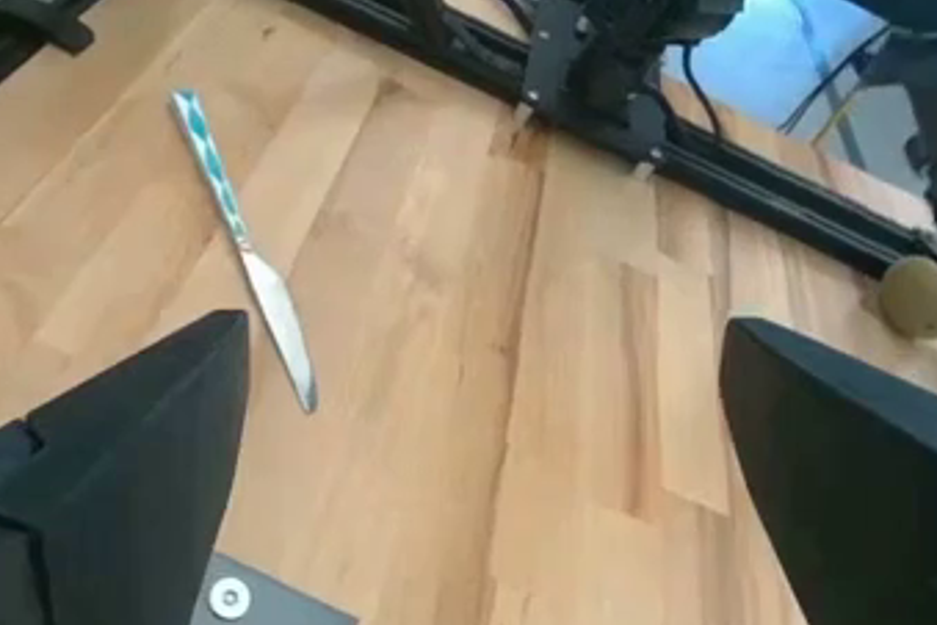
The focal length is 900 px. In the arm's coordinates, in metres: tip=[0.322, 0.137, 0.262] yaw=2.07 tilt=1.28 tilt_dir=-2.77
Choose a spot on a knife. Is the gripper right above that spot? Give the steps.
Knife: at (239, 253)
Spot straight below the gripper: below the picture
Gap right in the picture ≈ -0.009 m
Gap up in the picture ≈ 0.289 m
Picture right, in the arm's axes = (cos(yaw), sin(yaw)) = (cos(2.07), sin(2.07)) = (-0.479, 0.878)
Picture up, in the arm's axes = (-sin(yaw), cos(yaw)) = (-0.878, -0.479)
Move = gap right · picture right + gap up · picture up = -0.009 · (-0.479, 0.878) + 0.289 · (-0.878, -0.479) = (-0.249, -0.146) m
Target = tip + move = (0.322, 0.137) + (-0.249, -0.146) = (0.073, -0.009) m
Distance to move = √((-0.249)² + (-0.146)²) = 0.289 m
Lined up (within 0.02 m)? 0.289 ≥ 0.02, so no
